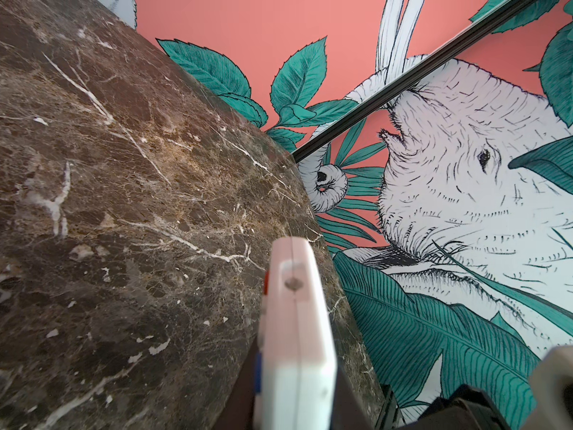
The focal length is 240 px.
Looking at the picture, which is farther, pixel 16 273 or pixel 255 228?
pixel 255 228

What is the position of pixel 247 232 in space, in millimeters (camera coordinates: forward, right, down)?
(420, -68, 27)

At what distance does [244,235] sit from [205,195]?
3.52 inches

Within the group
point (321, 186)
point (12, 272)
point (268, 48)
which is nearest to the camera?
point (12, 272)

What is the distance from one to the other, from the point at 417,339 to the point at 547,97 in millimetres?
654

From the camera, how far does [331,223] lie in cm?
82.5

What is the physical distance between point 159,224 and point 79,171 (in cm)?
8.6

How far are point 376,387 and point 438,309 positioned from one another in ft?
0.807

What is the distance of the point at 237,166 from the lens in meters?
0.490

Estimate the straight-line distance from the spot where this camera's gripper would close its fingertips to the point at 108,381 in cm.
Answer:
17.6

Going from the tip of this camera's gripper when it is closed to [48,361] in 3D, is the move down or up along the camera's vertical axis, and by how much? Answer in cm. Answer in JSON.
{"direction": "down", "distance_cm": 4.3}

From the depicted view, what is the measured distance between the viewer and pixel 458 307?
613mm

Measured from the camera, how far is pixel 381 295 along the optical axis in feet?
2.326

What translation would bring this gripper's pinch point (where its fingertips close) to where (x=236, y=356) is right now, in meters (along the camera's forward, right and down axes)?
(0.196, -0.060, 0.108)

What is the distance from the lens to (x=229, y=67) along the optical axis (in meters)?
0.553

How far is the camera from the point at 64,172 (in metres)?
0.219

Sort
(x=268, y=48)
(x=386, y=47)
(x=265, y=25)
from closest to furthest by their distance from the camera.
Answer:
(x=265, y=25) < (x=268, y=48) < (x=386, y=47)

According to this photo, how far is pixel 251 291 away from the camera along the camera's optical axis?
0.363 meters

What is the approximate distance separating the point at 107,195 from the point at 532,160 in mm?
856

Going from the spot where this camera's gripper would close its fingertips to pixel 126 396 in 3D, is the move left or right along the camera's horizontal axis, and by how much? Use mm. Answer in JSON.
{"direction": "left", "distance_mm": 124}

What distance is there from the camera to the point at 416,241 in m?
0.683

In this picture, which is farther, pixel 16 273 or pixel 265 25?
pixel 265 25

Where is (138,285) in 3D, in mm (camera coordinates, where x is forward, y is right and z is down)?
(233, -140, 62)

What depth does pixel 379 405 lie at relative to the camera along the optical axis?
0.560 m

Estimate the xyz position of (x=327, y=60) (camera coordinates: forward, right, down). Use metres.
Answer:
(0.627, 0.109, -0.383)

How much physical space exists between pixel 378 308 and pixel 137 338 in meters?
0.653
